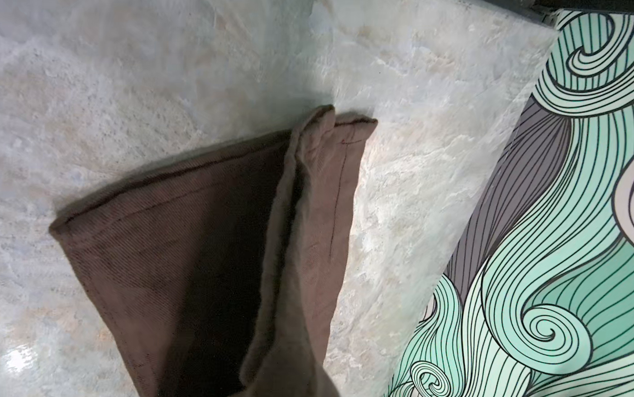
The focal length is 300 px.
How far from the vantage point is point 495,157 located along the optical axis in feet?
1.663

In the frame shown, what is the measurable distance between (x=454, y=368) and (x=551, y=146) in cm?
47.4

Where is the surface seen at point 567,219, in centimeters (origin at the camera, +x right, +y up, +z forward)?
(38.7, -3.4, 50.2)

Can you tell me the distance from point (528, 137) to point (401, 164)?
31.8 centimetres

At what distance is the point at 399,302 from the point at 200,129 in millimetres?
470

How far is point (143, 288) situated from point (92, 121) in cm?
9.0

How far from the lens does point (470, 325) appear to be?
2.101 feet

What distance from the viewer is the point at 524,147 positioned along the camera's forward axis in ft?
1.725

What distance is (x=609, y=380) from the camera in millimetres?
492

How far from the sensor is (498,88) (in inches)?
15.72

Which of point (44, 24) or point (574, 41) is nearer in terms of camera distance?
point (44, 24)

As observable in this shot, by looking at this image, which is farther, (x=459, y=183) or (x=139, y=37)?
(x=459, y=183)

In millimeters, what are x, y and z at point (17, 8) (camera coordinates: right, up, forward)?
(-104, 61, 105)

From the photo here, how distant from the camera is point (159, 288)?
0.176m

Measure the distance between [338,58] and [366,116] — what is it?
0.184 ft

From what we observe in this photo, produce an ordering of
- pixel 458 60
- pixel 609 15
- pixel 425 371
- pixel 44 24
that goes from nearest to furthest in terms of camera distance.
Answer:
pixel 44 24, pixel 458 60, pixel 609 15, pixel 425 371

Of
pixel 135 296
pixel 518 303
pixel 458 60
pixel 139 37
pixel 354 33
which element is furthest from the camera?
pixel 518 303

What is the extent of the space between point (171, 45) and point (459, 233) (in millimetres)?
552

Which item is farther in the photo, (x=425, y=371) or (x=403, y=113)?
(x=425, y=371)

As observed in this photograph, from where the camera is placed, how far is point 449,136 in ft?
1.211

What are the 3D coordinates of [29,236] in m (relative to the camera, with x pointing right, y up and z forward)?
(-0.133, -0.016, 0.130)

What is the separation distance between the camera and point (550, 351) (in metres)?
0.545

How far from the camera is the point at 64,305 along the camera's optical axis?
15.1cm
